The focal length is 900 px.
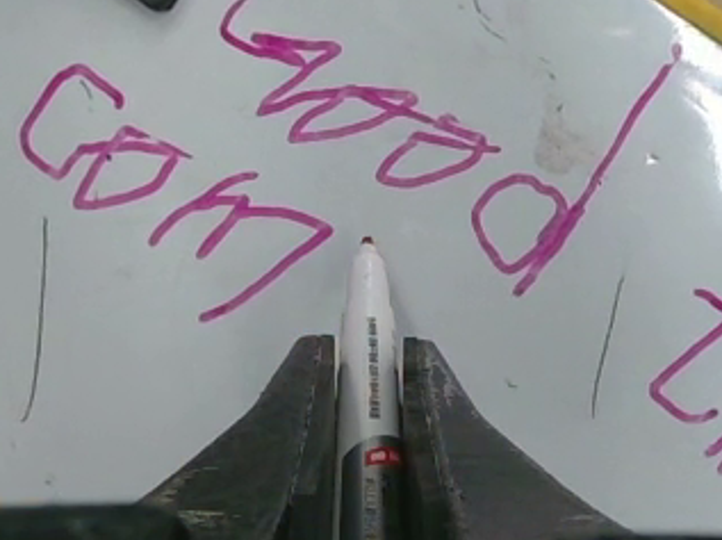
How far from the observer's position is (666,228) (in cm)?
19.4

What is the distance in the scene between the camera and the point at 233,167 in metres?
0.210

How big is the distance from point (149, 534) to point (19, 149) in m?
0.204

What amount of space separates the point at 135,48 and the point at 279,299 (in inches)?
2.66

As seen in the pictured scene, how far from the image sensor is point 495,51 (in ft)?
0.638

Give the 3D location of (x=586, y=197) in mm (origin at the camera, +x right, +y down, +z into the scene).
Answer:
(50, -16, 196)

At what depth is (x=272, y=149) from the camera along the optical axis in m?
0.207

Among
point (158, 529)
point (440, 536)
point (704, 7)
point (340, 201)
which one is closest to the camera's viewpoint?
point (158, 529)

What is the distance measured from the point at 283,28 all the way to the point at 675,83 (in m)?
0.087

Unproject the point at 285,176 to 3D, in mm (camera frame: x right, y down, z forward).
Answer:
(-17, -22, 208)

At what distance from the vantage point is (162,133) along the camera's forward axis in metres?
0.212

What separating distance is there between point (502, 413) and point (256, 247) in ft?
0.227

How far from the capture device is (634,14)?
187 millimetres

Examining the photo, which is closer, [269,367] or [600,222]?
[600,222]

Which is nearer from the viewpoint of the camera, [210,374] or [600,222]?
[600,222]

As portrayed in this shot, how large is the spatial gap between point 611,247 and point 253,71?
0.294 ft

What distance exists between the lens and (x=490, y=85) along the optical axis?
196mm

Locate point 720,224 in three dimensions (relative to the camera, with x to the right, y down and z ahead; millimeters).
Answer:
(78, -10, 192)

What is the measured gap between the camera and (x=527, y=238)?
7.88 inches

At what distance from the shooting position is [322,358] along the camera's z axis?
5.09 inches

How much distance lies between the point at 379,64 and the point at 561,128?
43 millimetres

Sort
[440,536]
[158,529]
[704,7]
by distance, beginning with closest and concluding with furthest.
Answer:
[158,529]
[440,536]
[704,7]

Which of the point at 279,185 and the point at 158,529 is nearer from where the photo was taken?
the point at 158,529
